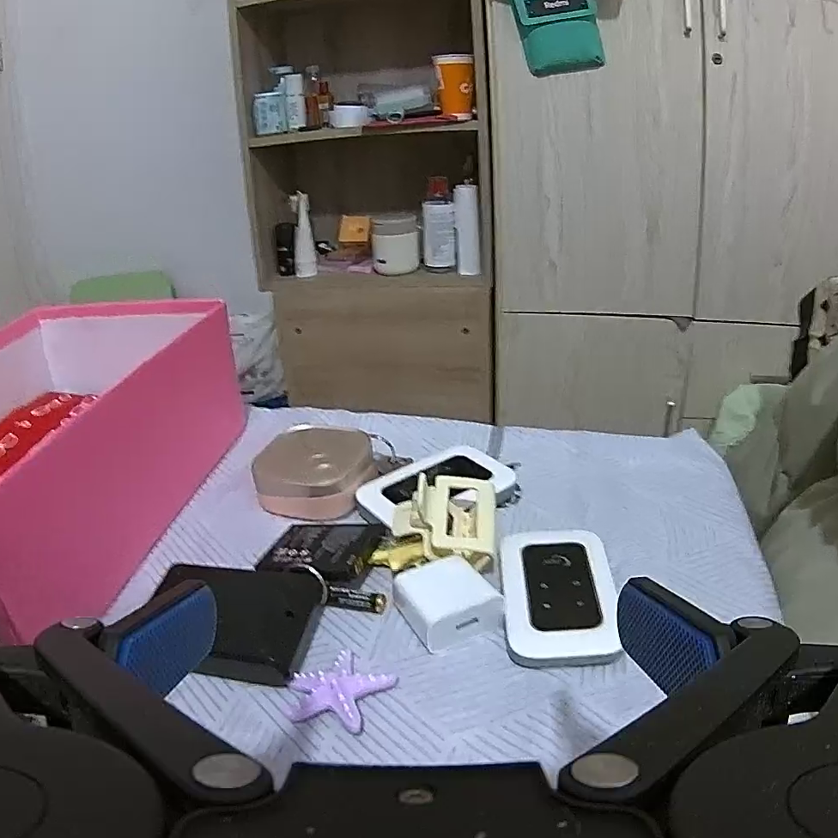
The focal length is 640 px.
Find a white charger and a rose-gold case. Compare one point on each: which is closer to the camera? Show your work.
White charger: at (447, 604), depth ~ 31.2 cm
Rose-gold case: at (314, 482), depth ~ 40.2 cm
Depths: 31.2 < 40.2
Closer to the camera: white charger
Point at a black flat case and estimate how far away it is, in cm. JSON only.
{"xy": [259, 621], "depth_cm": 30.5}
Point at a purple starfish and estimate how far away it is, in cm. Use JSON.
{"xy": [340, 694], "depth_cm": 28.4}
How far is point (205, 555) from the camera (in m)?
0.382
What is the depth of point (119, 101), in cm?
138.1
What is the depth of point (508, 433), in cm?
48.7
